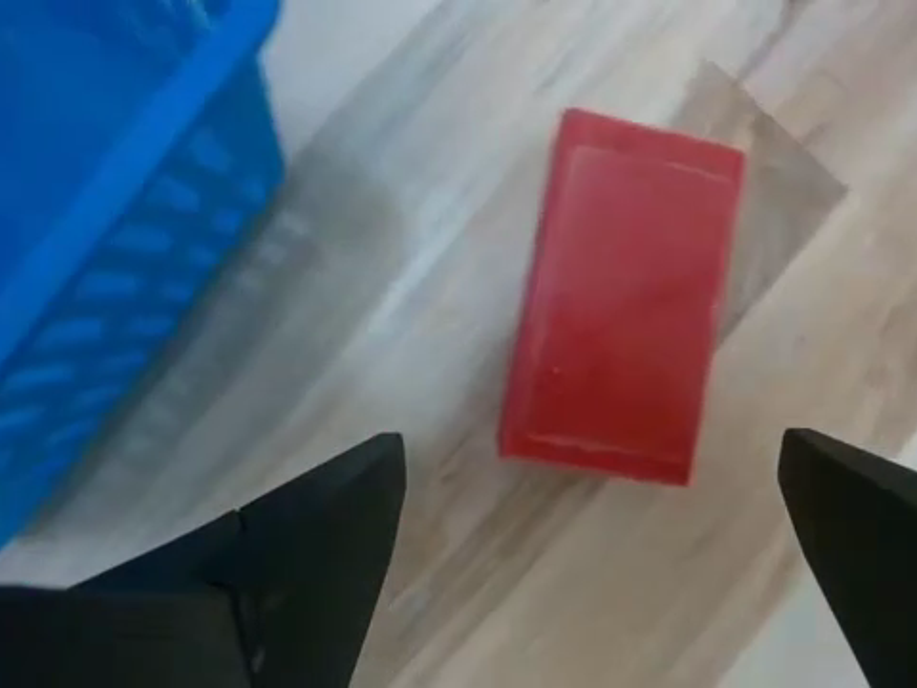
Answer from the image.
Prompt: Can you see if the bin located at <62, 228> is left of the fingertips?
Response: yes

